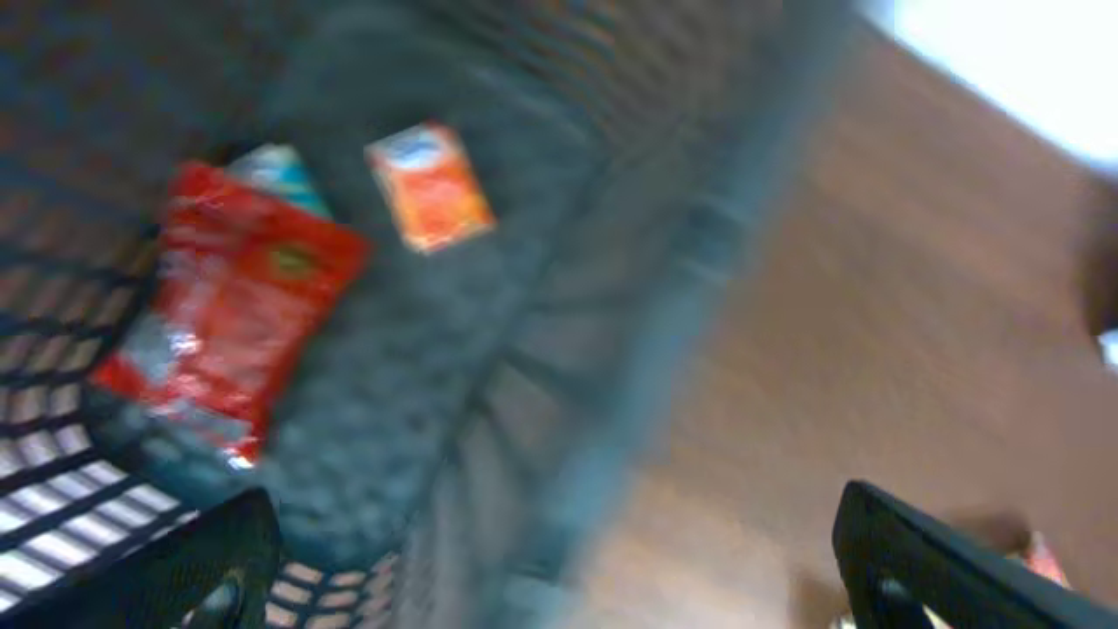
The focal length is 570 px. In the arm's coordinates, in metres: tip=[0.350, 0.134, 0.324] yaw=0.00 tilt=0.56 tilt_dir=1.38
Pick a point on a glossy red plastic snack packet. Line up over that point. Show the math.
Glossy red plastic snack packet: pixel (262, 262)
Where the gripper would land: (505, 399)
Gap right in the image: about -0.151 m
Gap up in the image: about 0.086 m
Image right, in the arm's axes = (cos(yaw), sin(yaw)) = (cos(0.00), sin(0.00)) = (1.000, 0.000)
Image up, in the arm's axes = (-sin(yaw), cos(yaw)) = (0.000, 1.000)
Move = gap right * image right + gap up * image up = -0.151 * (1.000, 0.000) + 0.086 * (0.000, 1.000) = (-0.151, 0.086) m
Target = tip + move = (0.350, 0.134) + (-0.151, 0.086) = (0.199, 0.220) m
Length of the move = sqrt((-0.151)^2 + 0.086^2) = 0.174 m
Already lined up (within 0.02 m)? 0.174 >= 0.02, so no
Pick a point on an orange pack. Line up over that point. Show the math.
Orange pack: pixel (416, 159)
Where the gripper would land: (505, 399)
Gap right in the image: about -0.063 m
Gap up in the image: about 0.161 m
Image right, in the arm's axes = (cos(yaw), sin(yaw)) = (cos(0.00), sin(0.00)) = (1.000, 0.000)
Image up, in the arm's axes = (-sin(yaw), cos(yaw)) = (0.000, 1.000)
Move = gap right * image right + gap up * image up = -0.063 * (1.000, 0.000) + 0.161 * (0.000, 1.000) = (-0.063, 0.161) m
Target = tip + move = (0.350, 0.134) + (-0.063, 0.161) = (0.287, 0.295) m
Length of the move = sqrt((-0.063)^2 + 0.161^2) = 0.173 m
Already lined up (within 0.02 m)? 0.173 >= 0.02, so no
